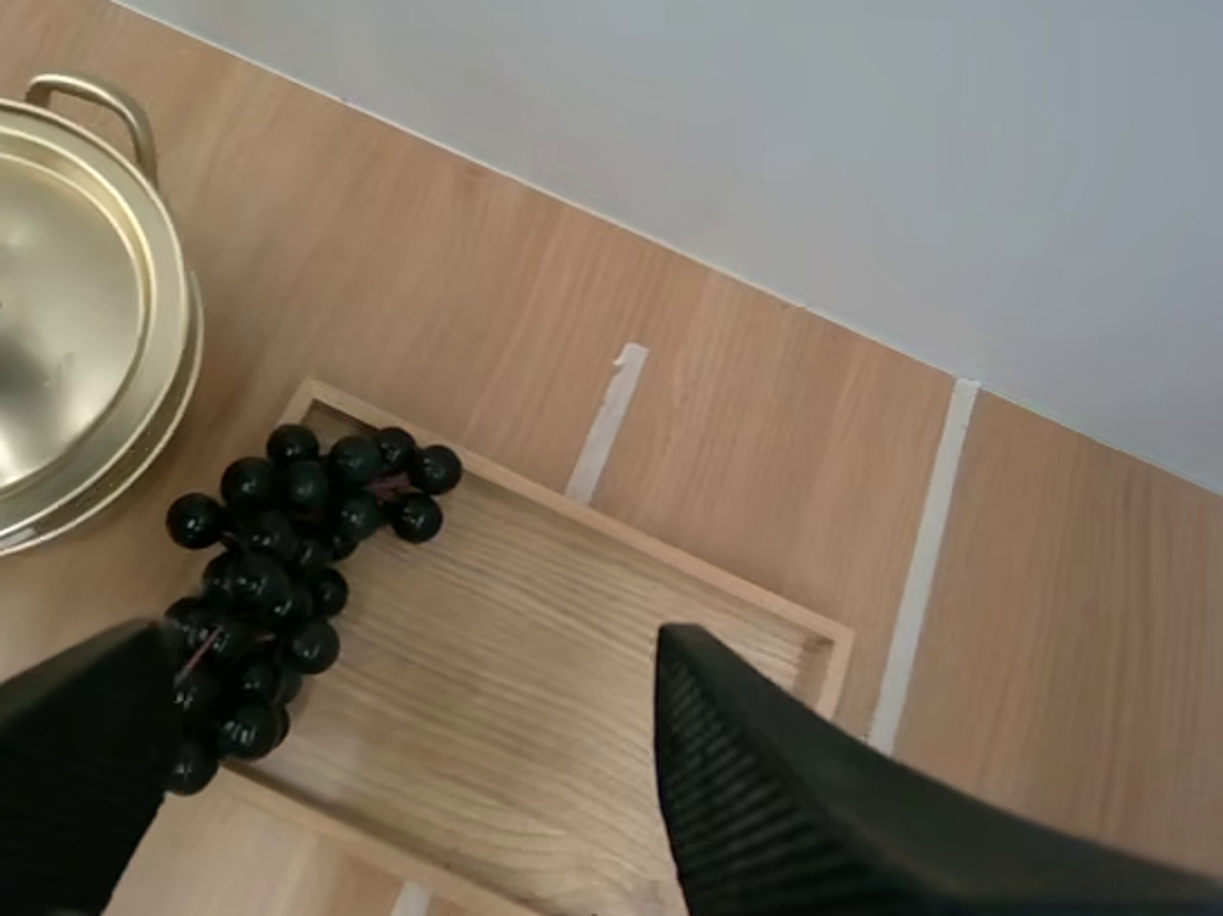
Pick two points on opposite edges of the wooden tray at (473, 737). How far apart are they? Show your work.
Actual size ≈ 15.5 cm
Edge pixels: (471, 887), (637, 532)
Apparent size = √((637 − 471)² + (887 − 532)²) = 392 px
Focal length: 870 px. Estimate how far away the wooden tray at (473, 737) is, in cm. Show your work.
Distance = focal length × actual size / apparent size = 870 × 15.5 / 392 = 34.4 cm
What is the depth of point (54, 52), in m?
0.435
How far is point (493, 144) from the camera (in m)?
0.430
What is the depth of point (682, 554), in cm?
37.1
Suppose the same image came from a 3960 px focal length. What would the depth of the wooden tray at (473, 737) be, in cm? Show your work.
Distance = focal length × actual size / apparent size = 3960 × 15.5 / 392 = 156.6 cm
